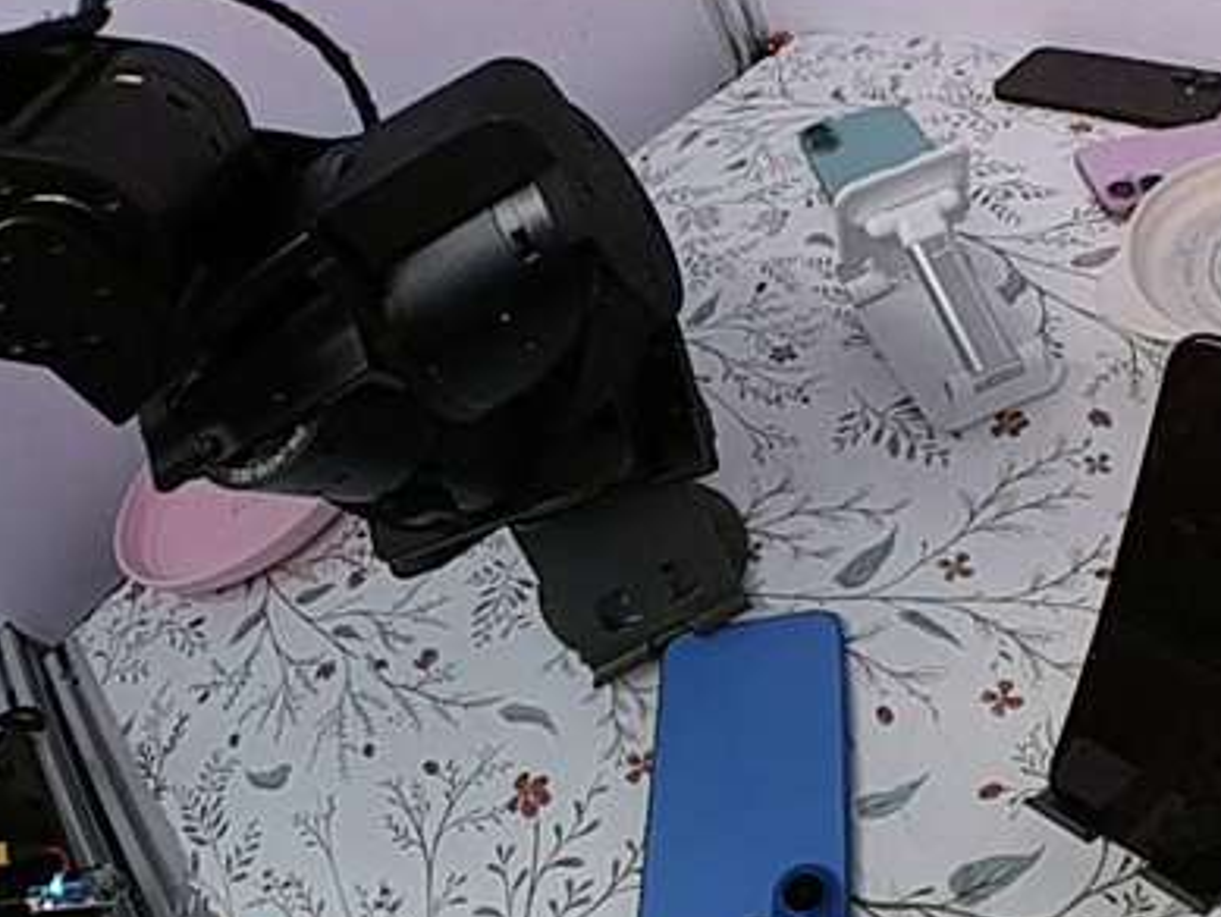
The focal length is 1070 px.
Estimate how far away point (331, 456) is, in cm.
25.4
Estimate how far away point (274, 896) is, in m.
0.42
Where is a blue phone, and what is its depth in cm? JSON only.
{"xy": [751, 799], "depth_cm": 35.6}
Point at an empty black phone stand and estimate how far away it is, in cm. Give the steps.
Position in the image: (632, 573)
Opposite edges: (541, 612), (748, 537)
Apparent span = sqrt((748 - 541)^2 + (612 - 537)^2) = 220 px
Actual span: about 9.0 cm
Depth = focal length * actual span / apparent span = 1070 * 9.0 / 220 = 43.8 cm
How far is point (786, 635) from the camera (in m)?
0.40
